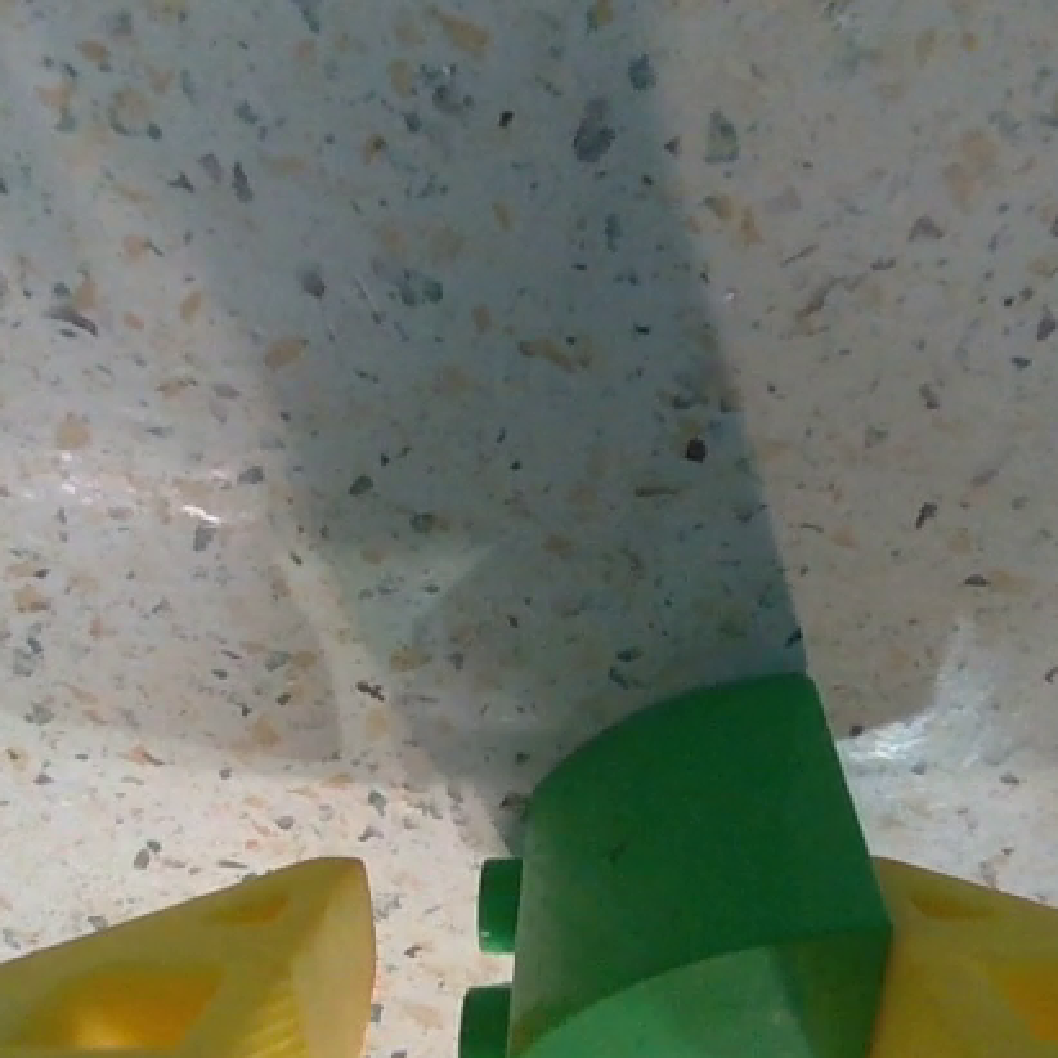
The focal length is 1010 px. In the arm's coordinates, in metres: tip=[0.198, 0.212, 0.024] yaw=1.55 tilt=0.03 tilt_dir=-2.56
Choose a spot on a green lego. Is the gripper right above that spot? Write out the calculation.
Green lego: at (693, 925)
Going straight down, the gripper lands at: (595, 909)
Error right in the image ≈ 0.008 m
Error up in the image ≈ 0.011 m
Image right, in the arm's axes = (cos(yaw), sin(yaw)) = (cos(1.55), sin(1.55)) = (0.021, 1.000)
Image up, in the arm's axes = (-sin(yaw), cos(yaw)) = (-1.000, 0.021)
Move = error right * image right + error up * image up = 0.008 * (0.021, 1.000) + 0.011 * (-1.000, 0.021) = (-0.011, 0.008) m
Target = tip + move = (0.198, 0.212) + (-0.011, 0.008) = (0.187, 0.220) m
Length of the move = sqrt((-0.011)^2 + 0.008^2) = 0.014 m
Lined up (within 0.02 m)? 0.014 < 0.02, so yes
